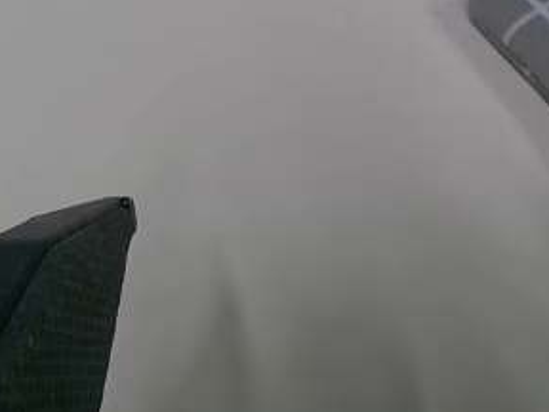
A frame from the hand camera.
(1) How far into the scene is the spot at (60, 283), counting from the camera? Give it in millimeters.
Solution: 79 millimeters.
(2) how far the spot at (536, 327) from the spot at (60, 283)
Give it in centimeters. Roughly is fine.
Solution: 9 centimeters.
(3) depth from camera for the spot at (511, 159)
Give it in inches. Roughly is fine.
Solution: 6 inches.
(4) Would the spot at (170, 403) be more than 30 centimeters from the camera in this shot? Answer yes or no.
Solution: No.
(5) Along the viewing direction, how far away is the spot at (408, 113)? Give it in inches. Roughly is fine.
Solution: 7 inches.
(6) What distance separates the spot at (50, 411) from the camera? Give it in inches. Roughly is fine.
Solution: 3 inches.
